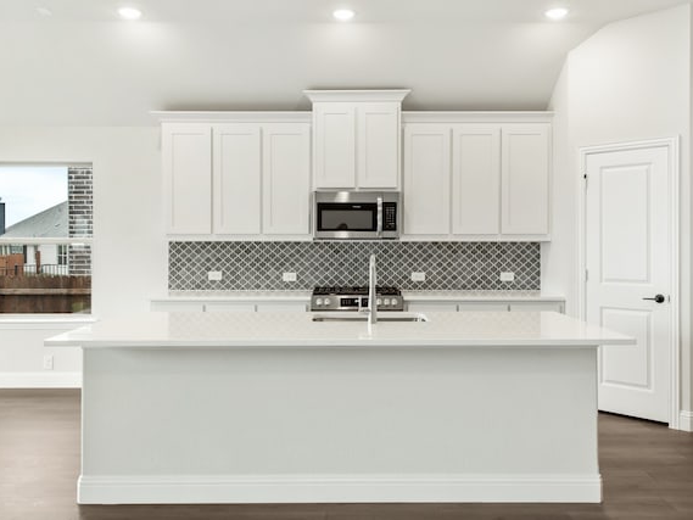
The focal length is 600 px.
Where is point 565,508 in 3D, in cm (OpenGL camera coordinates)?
(104, -118, -283)

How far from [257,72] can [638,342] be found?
3658 mm

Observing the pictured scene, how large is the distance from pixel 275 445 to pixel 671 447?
2.53 metres

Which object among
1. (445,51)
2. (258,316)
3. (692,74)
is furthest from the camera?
(445,51)

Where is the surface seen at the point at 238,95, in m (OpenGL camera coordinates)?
(-0.95, 1.43, -5.20)

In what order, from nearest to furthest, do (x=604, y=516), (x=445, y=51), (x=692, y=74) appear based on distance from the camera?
(x=604, y=516) < (x=692, y=74) < (x=445, y=51)

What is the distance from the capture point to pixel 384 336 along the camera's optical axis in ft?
8.69

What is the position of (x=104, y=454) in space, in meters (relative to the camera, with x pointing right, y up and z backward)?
(-1.18, -0.95, -2.90)

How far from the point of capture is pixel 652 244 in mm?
4303

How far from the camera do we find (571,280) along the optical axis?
4.80 m

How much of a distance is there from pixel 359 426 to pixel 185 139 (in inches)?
127

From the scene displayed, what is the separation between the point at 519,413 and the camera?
2.92 m

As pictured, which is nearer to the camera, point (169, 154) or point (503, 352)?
point (503, 352)

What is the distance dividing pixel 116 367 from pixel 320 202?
2.51 m

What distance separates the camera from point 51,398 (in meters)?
4.93

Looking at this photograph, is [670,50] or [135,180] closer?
[670,50]

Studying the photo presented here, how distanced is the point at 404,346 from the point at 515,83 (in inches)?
127

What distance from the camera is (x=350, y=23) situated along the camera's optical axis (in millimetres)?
4566

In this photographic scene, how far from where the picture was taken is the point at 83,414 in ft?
9.54

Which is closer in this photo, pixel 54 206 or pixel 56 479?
pixel 56 479

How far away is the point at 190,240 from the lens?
5163mm

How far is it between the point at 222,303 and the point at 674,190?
11.6ft

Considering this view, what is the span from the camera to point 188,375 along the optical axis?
115 inches
